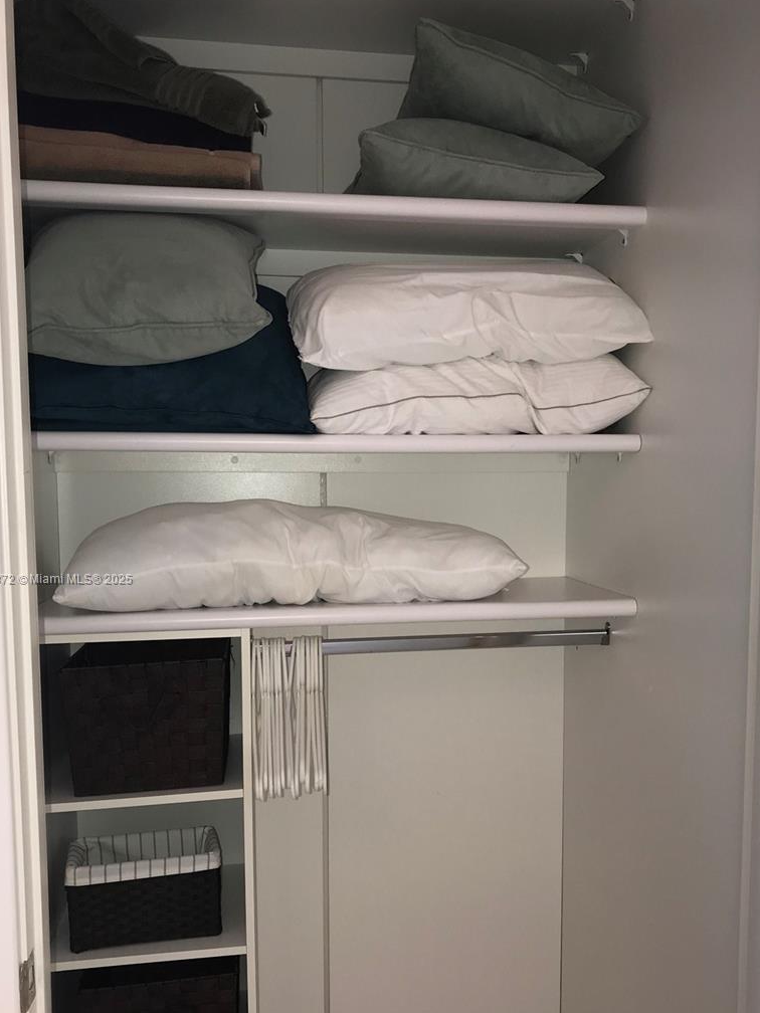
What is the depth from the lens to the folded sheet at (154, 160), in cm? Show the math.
Edges: (19, 152), (261, 167)
Real span parallel to the image plane ~ 43.0 cm
Span in the image = sqrt((261 - 19)**2 + (167 - 152)**2) = 242 px
Focal length ~ 980 px
Depth = focal length * real span / span in the image = 980 * 43.0 / 242 = 174.1 cm
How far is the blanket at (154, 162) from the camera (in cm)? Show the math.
Edges: (19, 152), (260, 166)
Real span parallel to the image plane ~ 42.8 cm
Span in the image = sqrt((260 - 19)**2 + (166 - 152)**2) = 241 px
Depth = focal length * real span / span in the image = 980 * 42.8 / 241 = 174.0 cm
